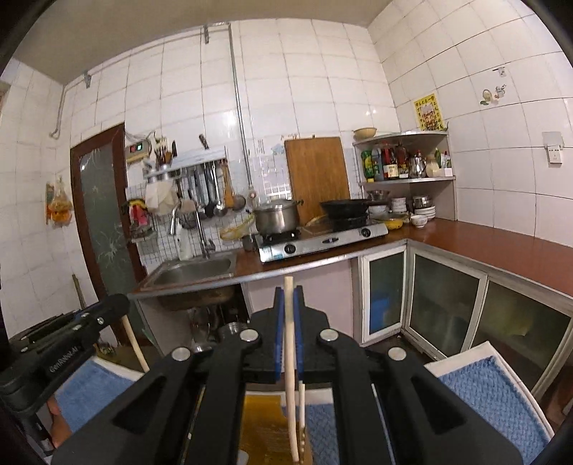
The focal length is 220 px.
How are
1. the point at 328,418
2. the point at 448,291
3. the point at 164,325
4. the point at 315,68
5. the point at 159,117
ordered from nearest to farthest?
1. the point at 328,418
2. the point at 448,291
3. the point at 164,325
4. the point at 159,117
5. the point at 315,68

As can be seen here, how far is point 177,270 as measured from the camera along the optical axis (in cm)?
117.8

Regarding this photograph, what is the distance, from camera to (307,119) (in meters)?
1.46

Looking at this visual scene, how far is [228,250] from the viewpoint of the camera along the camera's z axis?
144.7 cm

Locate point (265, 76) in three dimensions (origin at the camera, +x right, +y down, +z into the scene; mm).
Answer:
(-161, -1190, 1335)

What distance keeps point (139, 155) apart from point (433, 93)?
2.17 meters

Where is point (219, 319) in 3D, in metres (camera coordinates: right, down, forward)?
(-0.420, 0.527, 1.253)

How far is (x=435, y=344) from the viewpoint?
0.92 meters

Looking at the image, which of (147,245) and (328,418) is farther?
(147,245)

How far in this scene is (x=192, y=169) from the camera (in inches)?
52.00

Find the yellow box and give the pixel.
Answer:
(261, 426)

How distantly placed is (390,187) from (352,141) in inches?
18.88

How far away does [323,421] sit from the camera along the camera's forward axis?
0.26m

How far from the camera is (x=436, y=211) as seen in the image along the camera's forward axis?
1423 millimetres

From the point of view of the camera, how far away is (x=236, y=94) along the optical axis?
1.30m

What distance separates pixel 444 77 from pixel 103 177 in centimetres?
263.2

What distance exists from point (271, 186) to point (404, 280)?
3.469 feet

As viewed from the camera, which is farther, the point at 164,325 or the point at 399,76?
the point at 399,76
